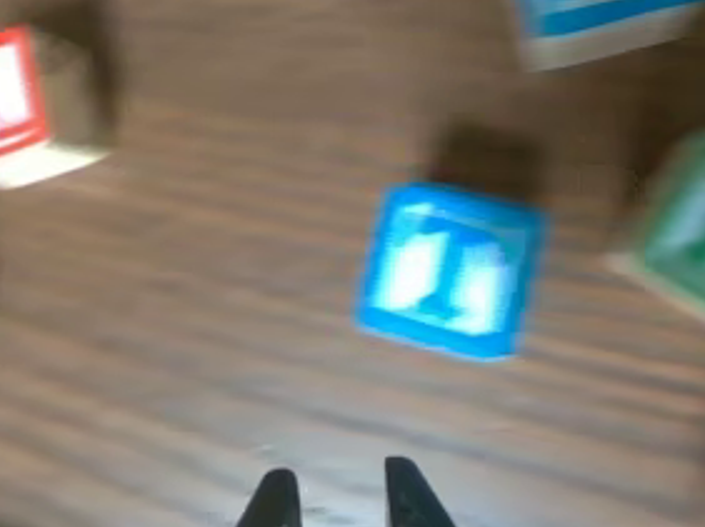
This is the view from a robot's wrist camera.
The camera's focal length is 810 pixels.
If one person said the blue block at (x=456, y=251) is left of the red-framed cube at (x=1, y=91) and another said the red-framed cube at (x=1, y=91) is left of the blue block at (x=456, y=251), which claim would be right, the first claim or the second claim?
the second claim
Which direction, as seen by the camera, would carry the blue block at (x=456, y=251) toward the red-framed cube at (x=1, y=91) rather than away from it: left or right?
left
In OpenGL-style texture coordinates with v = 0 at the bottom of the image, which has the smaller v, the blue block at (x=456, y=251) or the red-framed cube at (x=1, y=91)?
the blue block
